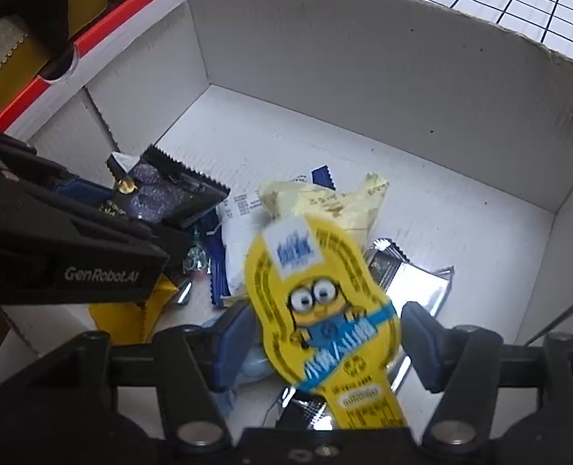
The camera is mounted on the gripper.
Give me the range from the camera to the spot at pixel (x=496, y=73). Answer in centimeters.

I'd say 18.4 centimeters.

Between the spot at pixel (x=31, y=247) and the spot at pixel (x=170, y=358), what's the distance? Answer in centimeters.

Roughly 4.2 centimeters.

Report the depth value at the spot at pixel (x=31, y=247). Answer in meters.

I'd say 0.088 meters.

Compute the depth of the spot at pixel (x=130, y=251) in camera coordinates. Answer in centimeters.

It's 12.2 centimeters away.

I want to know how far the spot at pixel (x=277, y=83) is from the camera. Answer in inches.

Its depth is about 11.1 inches.

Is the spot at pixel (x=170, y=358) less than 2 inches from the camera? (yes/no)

no

